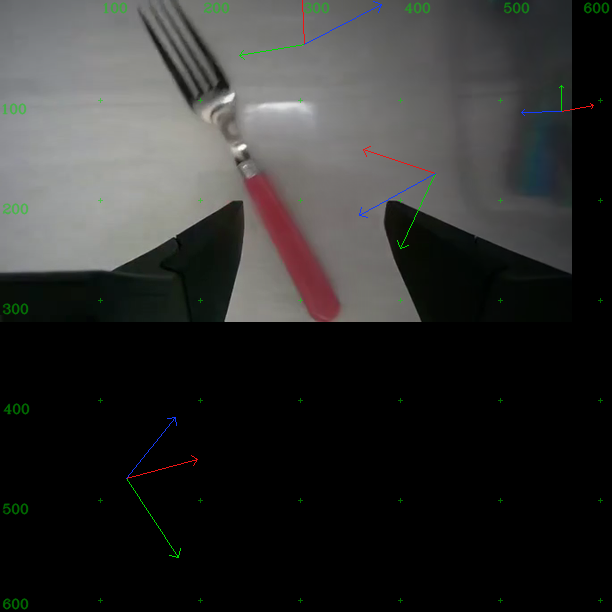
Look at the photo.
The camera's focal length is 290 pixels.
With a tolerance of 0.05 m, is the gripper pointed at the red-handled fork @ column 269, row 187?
Yes

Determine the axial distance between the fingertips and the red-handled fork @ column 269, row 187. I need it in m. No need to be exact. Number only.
0.07

